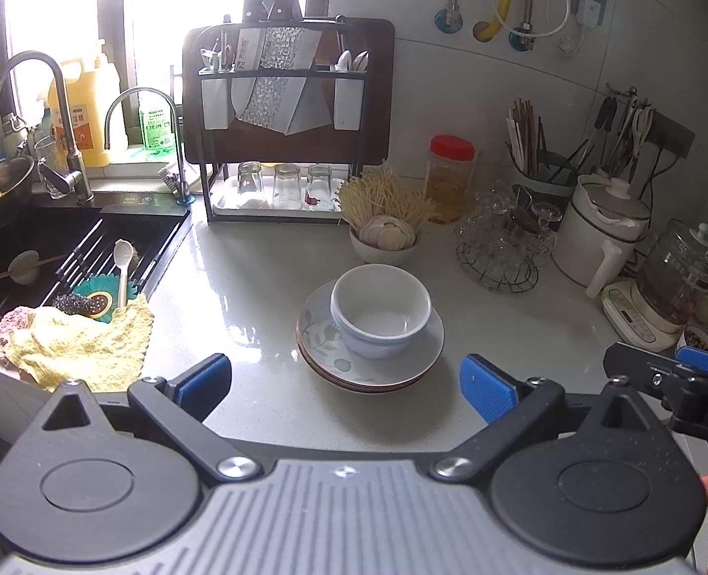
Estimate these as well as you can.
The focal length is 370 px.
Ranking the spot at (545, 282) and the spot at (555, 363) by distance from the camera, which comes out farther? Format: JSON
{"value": "spot at (545, 282)"}
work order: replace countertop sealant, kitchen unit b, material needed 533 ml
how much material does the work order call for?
533 ml
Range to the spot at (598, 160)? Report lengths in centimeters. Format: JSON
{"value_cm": 70.4}
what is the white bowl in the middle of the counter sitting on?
a stack of plates
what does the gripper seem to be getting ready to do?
maybe pick up the bowl or plates
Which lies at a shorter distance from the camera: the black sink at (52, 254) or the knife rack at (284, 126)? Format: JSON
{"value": "knife rack"}
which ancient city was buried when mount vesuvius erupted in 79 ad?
pompeii was buried by the eruption, along with nearby herculaneum.
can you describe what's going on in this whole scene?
it's a kitchen counter seen from above a gripper with blue pads on its fingers. a white bowl sits on plates in the middle, with a dark sink and yellow cloth on the left and a rack of knives and glasses at the back. on the right there are utensils, a white pot and a glass kettle-like appliance.
